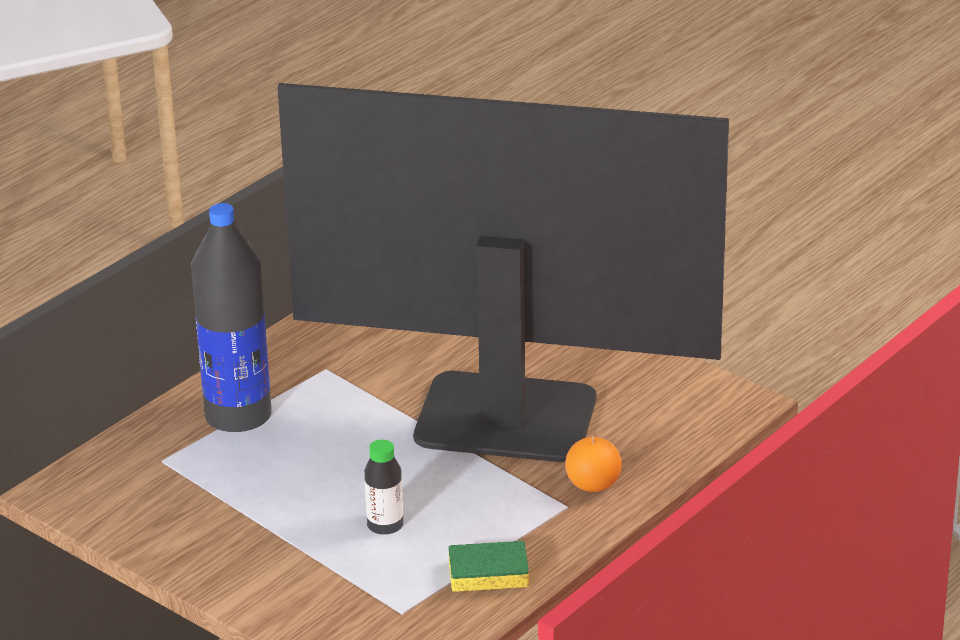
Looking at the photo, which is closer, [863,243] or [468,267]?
[468,267]

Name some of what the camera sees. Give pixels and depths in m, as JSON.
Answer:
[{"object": "bottle", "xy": [230, 326], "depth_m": 3.466}]

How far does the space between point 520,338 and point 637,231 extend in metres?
0.214

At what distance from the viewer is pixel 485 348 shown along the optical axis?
347.8cm

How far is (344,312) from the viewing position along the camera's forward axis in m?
3.524

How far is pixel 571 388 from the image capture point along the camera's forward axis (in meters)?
3.607

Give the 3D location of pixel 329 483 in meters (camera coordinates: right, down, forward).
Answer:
(-0.190, 0.207, 3.459)

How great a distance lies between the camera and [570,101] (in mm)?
5552

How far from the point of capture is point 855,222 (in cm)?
513.5

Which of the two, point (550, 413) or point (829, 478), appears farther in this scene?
point (550, 413)

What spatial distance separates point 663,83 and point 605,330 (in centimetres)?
221.7

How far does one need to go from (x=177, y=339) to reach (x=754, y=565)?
1.057 m

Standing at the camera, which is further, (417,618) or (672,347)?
(672,347)

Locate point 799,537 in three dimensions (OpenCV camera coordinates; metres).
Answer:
(0.372, 0.253, 3.184)

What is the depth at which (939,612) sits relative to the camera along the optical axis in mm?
3590

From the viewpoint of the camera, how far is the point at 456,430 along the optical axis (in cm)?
353.3

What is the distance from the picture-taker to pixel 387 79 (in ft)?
18.524

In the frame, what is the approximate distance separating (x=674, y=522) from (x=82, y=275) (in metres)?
2.303
